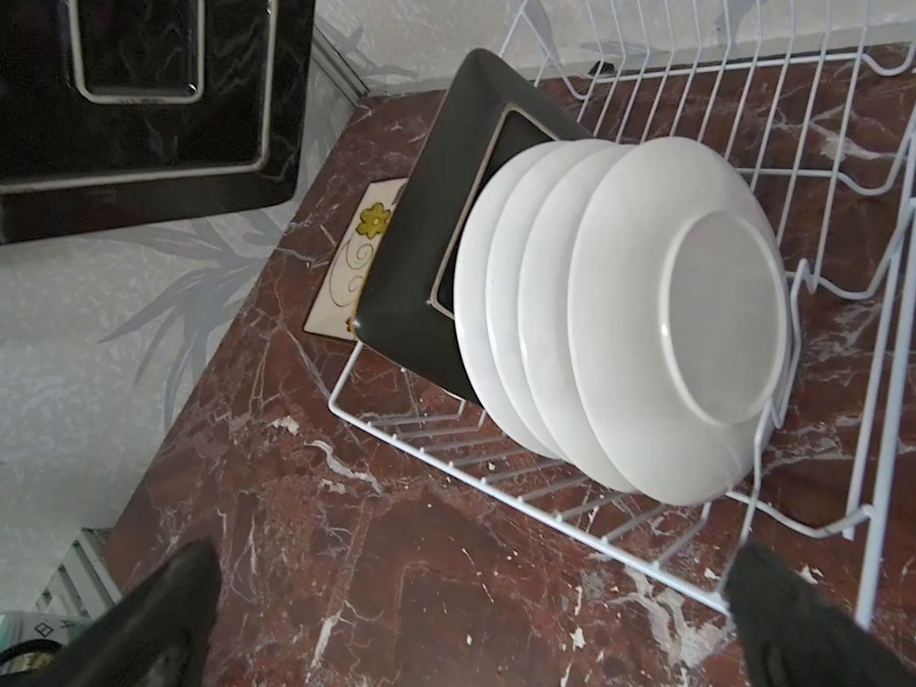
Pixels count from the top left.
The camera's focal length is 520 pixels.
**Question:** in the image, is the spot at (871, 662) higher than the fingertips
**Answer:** No.

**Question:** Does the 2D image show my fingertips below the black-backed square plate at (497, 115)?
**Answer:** Yes.

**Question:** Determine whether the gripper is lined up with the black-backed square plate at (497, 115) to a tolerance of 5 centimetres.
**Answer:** Yes.

